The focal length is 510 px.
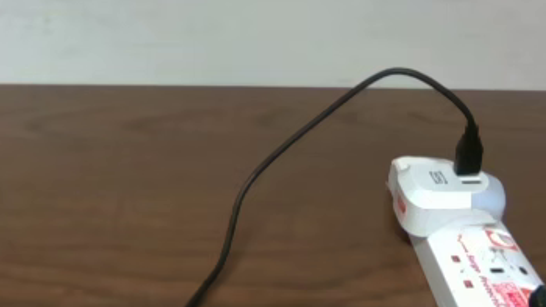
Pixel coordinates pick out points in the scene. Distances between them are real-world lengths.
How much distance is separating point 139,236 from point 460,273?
0.225 metres

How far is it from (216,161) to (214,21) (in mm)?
195

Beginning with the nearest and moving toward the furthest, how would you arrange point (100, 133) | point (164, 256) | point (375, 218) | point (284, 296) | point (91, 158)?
point (284, 296) < point (164, 256) < point (375, 218) < point (91, 158) < point (100, 133)

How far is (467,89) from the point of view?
0.637 m

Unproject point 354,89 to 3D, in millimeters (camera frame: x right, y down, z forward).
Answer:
(95, -74, 599)

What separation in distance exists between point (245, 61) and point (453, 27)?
244 mm

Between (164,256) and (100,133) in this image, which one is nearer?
(164,256)

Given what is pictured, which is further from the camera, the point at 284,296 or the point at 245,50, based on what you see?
the point at 245,50

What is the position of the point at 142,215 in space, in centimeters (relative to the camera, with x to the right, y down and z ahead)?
(-10.4, 5.0, 39.8)

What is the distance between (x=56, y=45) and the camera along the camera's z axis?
0.592 metres

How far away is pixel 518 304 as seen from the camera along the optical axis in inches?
11.58

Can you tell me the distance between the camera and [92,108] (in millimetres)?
562

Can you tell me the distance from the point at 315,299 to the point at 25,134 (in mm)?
350

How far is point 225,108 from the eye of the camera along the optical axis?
1.876ft

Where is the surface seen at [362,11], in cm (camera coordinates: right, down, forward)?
(10.1, -16.1, 58.5)

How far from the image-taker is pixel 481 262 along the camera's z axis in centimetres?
32.4

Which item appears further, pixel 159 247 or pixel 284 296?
pixel 159 247

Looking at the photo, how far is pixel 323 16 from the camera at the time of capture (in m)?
0.586

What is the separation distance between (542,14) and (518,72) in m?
0.070

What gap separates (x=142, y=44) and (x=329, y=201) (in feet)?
1.033

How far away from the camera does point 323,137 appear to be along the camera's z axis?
520mm

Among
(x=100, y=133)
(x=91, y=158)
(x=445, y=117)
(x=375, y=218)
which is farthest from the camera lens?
(x=445, y=117)

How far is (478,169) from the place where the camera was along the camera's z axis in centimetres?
35.1
